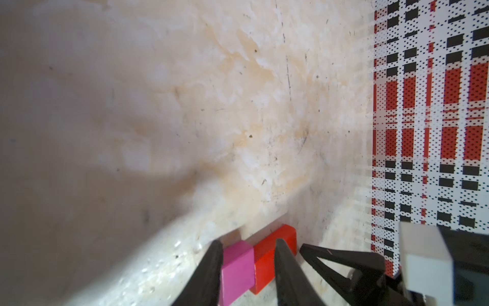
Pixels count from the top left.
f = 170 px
Operator: How far to the side of the end effector does the red-orange block located at (263, 249) lie, in mm? Format: JSON Use signs: + is right.
Robot: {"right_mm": 16}
Operator: What's the distance from the claw tips to the small pink block located at (238, 263), in mm? Format: JSON
Robot: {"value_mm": 39}
Operator: Estimate how much forward motion is left before the fingertips draw level with the red-orange block located at (263, 249). Answer in mm. Format: JSON
Robot: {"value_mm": 36}
Operator: in my own camera frame should I move up or down so I'm pointing straight at the red-orange block located at (263, 249)
Format: JSON
Robot: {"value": "down"}
